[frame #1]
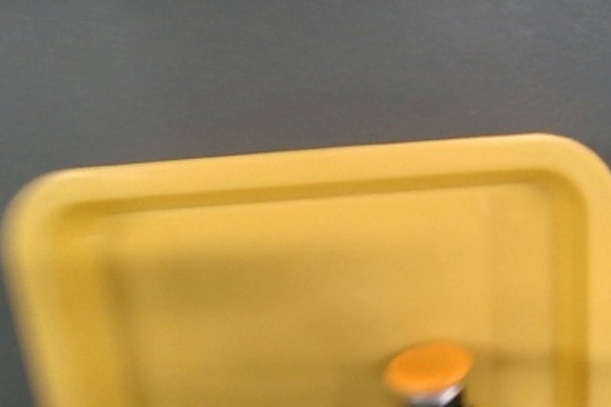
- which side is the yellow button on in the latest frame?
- right
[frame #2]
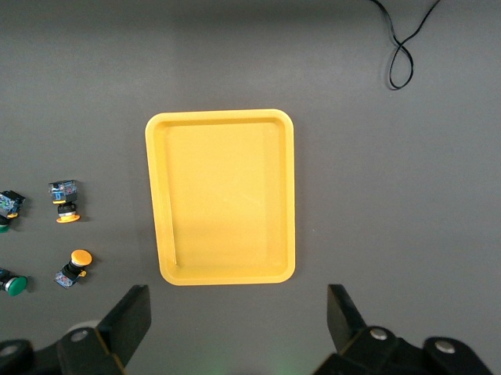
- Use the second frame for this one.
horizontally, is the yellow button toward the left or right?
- left
